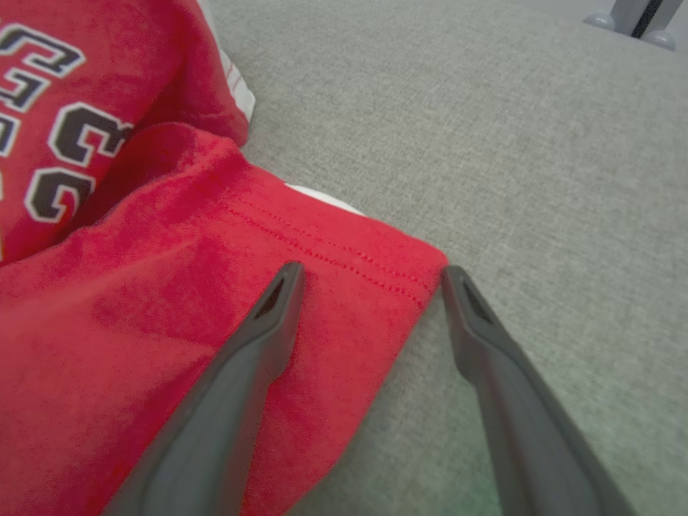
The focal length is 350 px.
- Is the point at (352, 473) nearer to the point the photo was taken from than the point at (301, 234)? True or false?
= True.
- Is the point at (526, 79) nearer to the point the photo was taken from than the point at (82, 137)? True or false?
= False.
- How far does the camera sit from the point at (580, 315) in mm?
= 97
- How far is the garment seen at (98, 343) from where the picture was taken in mm?
= 97
- What's the range from the camera to the point at (608, 305) in mm?
= 97
- What's the range from the camera to the point at (675, 183) in mm?
= 116
- I'd like to know the distance between the garment seen at (98, 343) and the point at (608, 305). Give it in mm.
= 145
